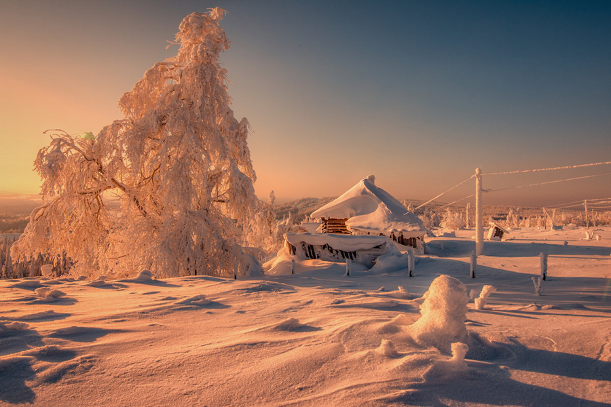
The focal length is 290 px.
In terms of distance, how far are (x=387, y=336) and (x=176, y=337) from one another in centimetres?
221

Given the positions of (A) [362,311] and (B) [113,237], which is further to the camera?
(B) [113,237]

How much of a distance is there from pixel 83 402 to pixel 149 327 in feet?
4.90

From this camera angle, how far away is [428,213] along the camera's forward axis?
6116cm

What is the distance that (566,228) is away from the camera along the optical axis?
32.3 m

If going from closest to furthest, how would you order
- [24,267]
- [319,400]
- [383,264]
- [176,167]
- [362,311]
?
[319,400]
[362,311]
[176,167]
[383,264]
[24,267]

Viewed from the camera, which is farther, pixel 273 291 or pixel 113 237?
pixel 113 237

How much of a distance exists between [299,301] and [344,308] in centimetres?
83

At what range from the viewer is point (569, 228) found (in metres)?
32.6

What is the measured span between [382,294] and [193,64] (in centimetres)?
927

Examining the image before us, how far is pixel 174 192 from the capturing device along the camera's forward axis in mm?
8898

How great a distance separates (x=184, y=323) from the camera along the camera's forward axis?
140 inches

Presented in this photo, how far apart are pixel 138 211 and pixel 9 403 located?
8.83 m

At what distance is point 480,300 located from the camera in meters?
4.68

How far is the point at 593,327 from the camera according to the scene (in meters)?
3.39

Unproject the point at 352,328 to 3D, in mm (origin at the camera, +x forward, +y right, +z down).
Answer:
(3223, 523, 1387)

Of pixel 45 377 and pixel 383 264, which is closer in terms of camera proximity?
pixel 45 377

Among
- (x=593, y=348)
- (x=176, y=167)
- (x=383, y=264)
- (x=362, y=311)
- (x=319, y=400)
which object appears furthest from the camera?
(x=383, y=264)

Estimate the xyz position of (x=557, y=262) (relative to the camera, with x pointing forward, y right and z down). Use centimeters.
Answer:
(955, 826, 195)

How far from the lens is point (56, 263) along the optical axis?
29.4ft

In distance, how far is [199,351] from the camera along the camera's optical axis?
2.67m

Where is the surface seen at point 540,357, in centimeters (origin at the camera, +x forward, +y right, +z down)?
(272, 220, 145)

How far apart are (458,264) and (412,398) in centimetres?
931
